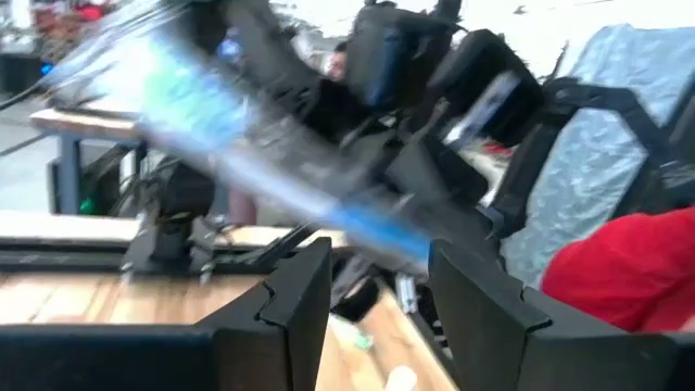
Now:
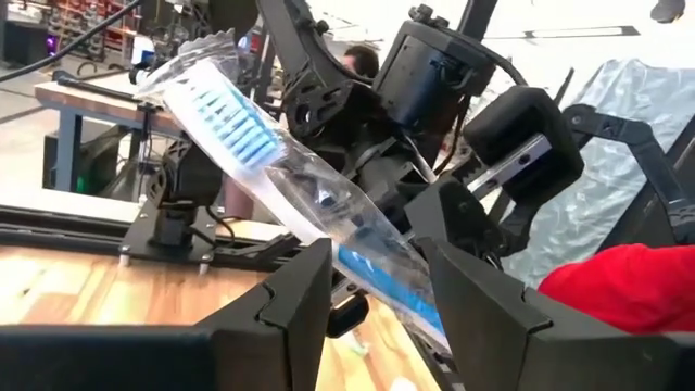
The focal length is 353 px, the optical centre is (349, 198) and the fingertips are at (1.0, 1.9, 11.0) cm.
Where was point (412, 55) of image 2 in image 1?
[369, 37]
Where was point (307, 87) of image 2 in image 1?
[280, 94]
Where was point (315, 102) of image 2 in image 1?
[289, 105]
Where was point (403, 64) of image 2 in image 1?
[363, 47]
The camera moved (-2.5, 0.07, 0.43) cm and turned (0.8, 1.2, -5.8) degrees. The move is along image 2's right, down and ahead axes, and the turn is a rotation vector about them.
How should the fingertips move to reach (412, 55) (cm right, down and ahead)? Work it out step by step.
Same point in image 1: (369, 37)
Lens distortion: small
Without the rotation = (369, 37) rotated by (-0.8, -1.2, 5.8) degrees = (377, 46)
Disparity in x = 377 - 412 = -35 px
Pixels from centre = 377 - 349 = 28 px
Depth = (focal length * move right - pixels from centre * move ahead) / disparity = (353 * (-2.5) - 28 * 0.43) / (-35) = (-882.5 - 12.04) / (-35) = -894.54 / (-35) = 25.6 cm
Right of the camera = (x - centre x) * depth / focal length = (412 - 349) * 25.6 / 353 = 4.6 cm
Down from the camera = (y - centre y) * depth / focal length = (55 - 198) * 25.6 / 353 = -10.4 cm
Offset = (right, down, depth) - fingertips = (4.6, -10.4, 25.6) - (1.0, 1.9, 11.0) = (3.6, -12.3, 14.6) cm
Between the fingers? no
